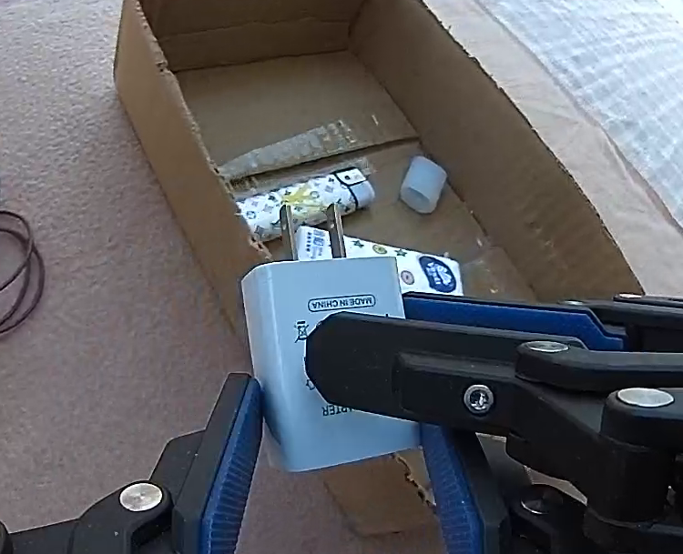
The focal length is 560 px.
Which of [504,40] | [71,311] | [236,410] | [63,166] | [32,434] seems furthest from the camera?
[504,40]

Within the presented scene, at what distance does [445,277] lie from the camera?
9.00 inches

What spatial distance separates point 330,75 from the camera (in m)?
0.314

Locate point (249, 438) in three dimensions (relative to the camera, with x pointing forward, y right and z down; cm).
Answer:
(10.0, -1.7, 3.0)

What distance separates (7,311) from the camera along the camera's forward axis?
0.614 ft

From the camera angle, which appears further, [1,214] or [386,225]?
[386,225]

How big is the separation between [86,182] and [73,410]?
0.102 metres

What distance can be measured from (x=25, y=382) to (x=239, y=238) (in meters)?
0.097

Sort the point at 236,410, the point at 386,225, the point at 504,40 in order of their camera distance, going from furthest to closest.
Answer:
the point at 504,40
the point at 386,225
the point at 236,410

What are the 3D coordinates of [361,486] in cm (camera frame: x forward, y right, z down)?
(17.9, 0.7, 7.0)

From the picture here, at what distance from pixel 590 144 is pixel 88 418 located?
1.313 feet

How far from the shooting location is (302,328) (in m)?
0.115

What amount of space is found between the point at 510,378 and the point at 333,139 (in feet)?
0.750

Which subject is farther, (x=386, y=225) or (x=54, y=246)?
(x=386, y=225)

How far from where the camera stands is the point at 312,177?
27.0 centimetres

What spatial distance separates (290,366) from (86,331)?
0.122 metres

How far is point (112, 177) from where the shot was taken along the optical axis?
0.233m

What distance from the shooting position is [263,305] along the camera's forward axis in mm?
116

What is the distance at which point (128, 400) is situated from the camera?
0.629 feet

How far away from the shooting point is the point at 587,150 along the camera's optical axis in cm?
40.1

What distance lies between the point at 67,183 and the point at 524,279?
23.2cm

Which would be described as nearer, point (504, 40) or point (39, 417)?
point (39, 417)

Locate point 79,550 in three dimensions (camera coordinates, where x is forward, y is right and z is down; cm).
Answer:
(6.3, -3.5, 3.8)
